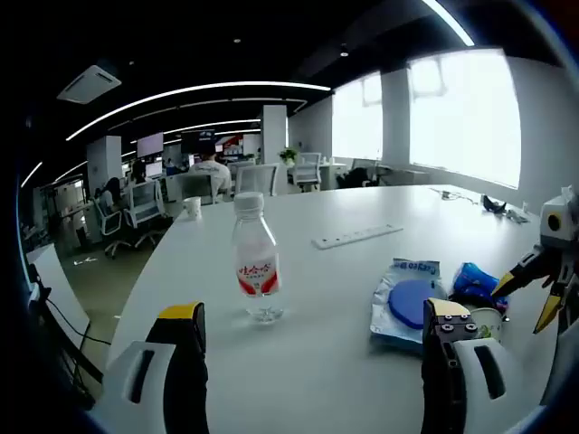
If you stood in front of the camera looking at it, would the white paper cup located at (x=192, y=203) be on your right?
yes
Rotate this image 180 degrees: would the bottle located at (x=254, y=241) then appear higher than the white strip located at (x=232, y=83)?
yes
To get the white paper cup sharp after focusing on the bottle located at (x=254, y=241), would the focus have to move closer in?
no
After the wrist spins the camera 360 degrees about its viewing axis, where does the white paper cup appear, left or right?
left
Which fits the blank to make this true, farther from or closer to: 'the bottle located at (x=254, y=241) is ___ the camera than the white paper cup'?
closer to
